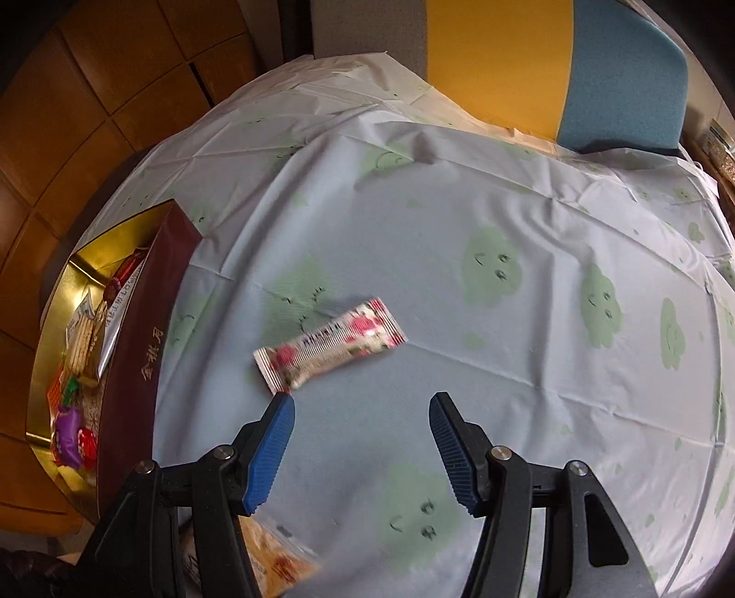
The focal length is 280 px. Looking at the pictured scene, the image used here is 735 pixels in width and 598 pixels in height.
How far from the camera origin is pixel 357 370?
15.7 centimetres

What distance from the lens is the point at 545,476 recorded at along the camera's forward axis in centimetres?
6.2

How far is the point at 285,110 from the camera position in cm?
32.3

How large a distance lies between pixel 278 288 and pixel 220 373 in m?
0.069

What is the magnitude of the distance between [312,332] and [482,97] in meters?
0.746

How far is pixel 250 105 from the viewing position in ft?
1.131

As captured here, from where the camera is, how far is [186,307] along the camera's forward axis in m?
0.193

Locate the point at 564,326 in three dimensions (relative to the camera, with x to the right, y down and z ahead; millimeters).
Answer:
(132, 3, 148)

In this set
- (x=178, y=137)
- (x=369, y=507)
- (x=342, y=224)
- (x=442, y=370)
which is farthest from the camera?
(x=178, y=137)

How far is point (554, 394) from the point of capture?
135 mm

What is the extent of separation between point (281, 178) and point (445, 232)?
148 millimetres

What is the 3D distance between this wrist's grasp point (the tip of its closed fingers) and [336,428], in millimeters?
31

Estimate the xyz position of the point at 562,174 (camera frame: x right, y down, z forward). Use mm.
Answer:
(200, -145, 198)

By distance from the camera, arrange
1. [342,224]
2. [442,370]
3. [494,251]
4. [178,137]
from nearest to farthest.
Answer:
1. [442,370]
2. [494,251]
3. [342,224]
4. [178,137]

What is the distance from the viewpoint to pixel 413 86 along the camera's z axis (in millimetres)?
472

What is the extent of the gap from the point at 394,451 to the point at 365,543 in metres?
0.056

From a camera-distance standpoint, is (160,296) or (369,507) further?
(160,296)

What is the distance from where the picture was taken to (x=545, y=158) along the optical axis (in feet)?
0.691

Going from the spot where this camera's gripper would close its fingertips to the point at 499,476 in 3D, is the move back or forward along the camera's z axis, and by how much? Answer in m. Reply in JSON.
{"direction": "back", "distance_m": 0.067}

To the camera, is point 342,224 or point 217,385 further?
point 342,224

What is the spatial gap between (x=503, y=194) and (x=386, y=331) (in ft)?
0.507

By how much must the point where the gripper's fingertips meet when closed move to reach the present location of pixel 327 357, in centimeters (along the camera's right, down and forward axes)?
(-1.9, -1.8, 1.9)

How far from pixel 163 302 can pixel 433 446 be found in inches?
8.35

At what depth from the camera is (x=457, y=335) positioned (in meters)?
0.158

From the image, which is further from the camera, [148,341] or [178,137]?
[178,137]

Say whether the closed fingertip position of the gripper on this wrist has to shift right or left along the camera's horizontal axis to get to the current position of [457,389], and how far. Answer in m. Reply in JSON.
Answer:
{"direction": "right", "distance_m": 0.052}

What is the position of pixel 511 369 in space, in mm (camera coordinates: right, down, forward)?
(87, 28, 145)
